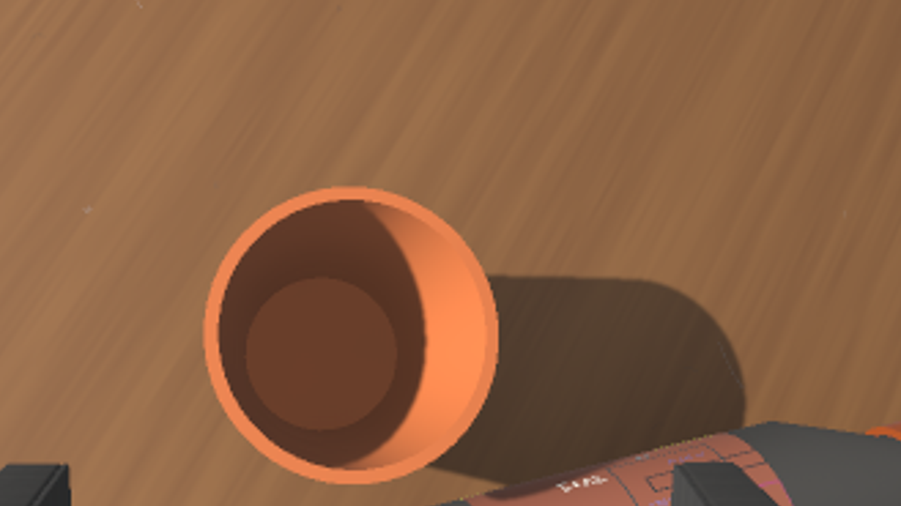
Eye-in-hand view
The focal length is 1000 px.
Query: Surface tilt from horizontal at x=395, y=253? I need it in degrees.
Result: 81 degrees
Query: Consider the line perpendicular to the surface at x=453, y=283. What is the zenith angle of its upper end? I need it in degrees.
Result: 82 degrees
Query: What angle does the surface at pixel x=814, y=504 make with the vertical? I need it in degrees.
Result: 74 degrees
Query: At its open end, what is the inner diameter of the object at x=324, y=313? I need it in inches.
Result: 2 inches
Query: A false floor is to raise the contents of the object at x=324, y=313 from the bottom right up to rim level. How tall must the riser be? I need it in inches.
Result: 2 inches
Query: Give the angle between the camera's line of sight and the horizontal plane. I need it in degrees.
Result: 72 degrees
